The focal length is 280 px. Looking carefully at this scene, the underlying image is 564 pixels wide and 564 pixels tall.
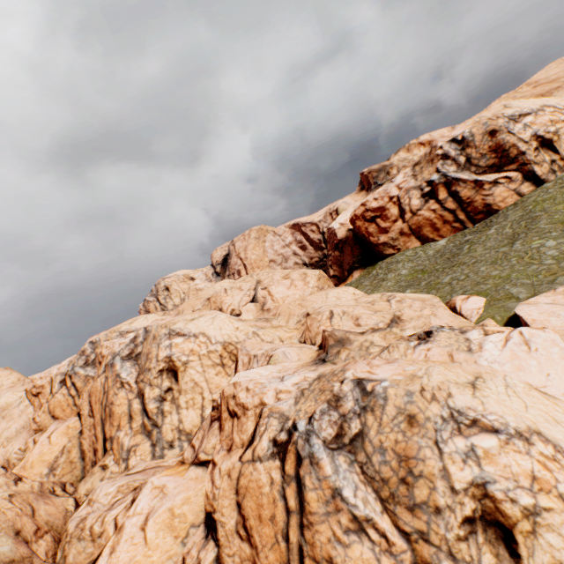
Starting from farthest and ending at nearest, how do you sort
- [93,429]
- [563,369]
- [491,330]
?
[93,429], [491,330], [563,369]

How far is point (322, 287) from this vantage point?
4534 cm

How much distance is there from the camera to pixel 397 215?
154 ft

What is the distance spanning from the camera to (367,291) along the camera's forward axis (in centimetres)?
4219

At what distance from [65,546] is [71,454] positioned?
19.6 meters

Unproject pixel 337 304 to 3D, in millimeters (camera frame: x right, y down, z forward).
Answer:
(6085, 2483, 31156)

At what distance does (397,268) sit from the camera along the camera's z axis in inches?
1672

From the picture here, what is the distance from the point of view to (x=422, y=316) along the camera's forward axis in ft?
76.5

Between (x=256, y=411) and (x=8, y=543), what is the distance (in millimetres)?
12865

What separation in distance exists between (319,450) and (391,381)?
372 centimetres

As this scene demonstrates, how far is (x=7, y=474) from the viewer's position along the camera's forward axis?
744 inches

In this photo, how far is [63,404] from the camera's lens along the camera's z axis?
39062mm

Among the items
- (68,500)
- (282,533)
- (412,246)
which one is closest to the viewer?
(282,533)

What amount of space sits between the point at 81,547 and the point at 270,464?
1337 cm

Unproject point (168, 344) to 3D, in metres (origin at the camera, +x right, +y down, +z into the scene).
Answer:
(-11.56, 6.34, 28.80)

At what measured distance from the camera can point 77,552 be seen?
15.3m

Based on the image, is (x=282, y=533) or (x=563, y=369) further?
(x=563, y=369)

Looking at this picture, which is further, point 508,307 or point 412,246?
point 412,246

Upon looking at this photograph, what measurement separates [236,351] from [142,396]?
9.71 metres

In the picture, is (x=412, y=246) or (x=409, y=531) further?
(x=412, y=246)

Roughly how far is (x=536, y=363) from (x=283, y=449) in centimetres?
1241

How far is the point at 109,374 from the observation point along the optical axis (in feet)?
98.1

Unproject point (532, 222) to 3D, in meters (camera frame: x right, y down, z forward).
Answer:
(26.56, -6.30, 29.88)
